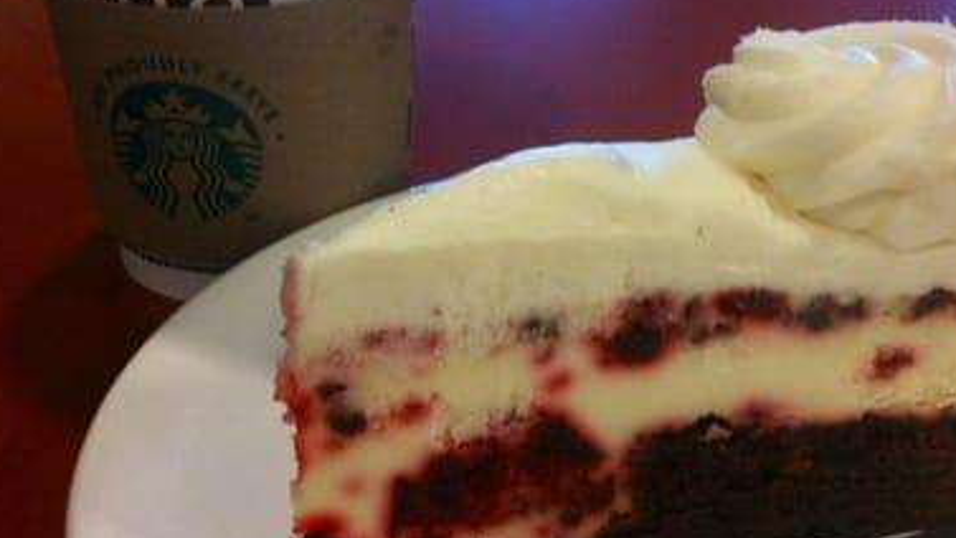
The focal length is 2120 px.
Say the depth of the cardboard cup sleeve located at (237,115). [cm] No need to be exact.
That's 42 centimeters.
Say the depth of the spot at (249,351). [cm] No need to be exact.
That's 41 centimeters.
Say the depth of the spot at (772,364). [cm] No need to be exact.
That's 40 centimeters.
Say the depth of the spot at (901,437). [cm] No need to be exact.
That's 41 centimeters.
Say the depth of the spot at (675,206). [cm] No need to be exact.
That's 38 centimeters.
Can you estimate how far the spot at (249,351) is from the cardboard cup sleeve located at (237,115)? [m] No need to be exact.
Around 0.05 meters.
